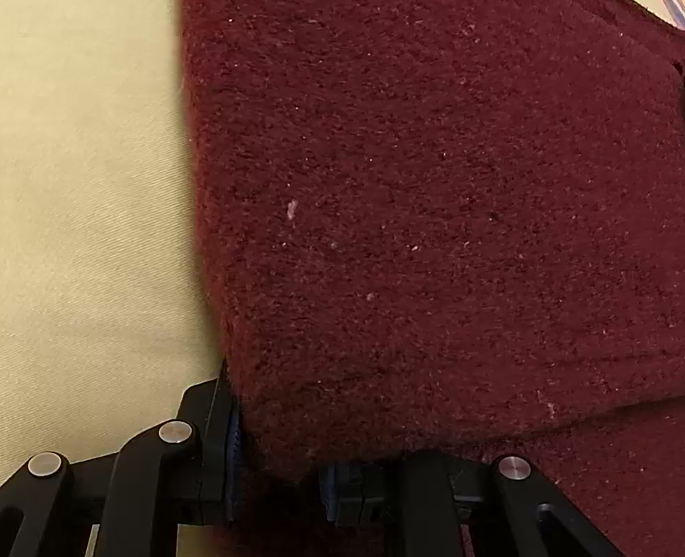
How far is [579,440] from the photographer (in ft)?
0.368

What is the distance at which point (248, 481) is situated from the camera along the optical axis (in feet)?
0.289

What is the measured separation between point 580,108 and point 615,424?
10.8 cm

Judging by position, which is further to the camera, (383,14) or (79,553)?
(383,14)

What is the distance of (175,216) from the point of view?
103 mm

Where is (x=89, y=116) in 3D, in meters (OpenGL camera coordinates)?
(-0.071, 0.046, -0.101)

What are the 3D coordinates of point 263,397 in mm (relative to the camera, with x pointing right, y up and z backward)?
(-15, -23, -81)

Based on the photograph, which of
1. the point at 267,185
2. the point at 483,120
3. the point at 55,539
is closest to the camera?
the point at 55,539

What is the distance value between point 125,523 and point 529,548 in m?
0.061

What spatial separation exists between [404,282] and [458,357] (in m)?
0.021

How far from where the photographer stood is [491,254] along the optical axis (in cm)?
10.5

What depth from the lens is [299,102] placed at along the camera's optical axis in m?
0.096

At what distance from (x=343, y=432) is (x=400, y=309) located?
0.094ft

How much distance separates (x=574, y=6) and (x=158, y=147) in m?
0.182

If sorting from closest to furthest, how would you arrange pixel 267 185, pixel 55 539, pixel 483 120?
1. pixel 55 539
2. pixel 267 185
3. pixel 483 120

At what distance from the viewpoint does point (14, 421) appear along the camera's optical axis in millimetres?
82

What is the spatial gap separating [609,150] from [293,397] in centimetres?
13.5

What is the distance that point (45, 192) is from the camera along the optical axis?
94 millimetres

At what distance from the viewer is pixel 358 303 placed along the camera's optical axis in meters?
0.090

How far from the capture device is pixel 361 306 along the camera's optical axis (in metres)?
0.090

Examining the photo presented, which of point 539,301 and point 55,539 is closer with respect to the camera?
point 55,539

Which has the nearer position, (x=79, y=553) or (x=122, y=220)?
(x=79, y=553)

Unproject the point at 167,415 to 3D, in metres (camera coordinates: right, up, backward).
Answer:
(-0.041, -0.034, -0.094)
